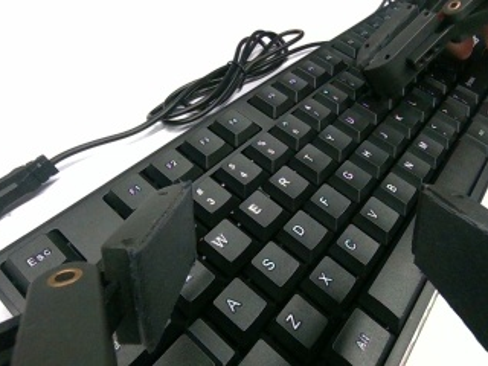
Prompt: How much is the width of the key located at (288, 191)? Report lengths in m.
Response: It's about 0.016 m across.

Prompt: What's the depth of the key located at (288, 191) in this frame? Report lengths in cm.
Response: Estimated at 14.0 cm.

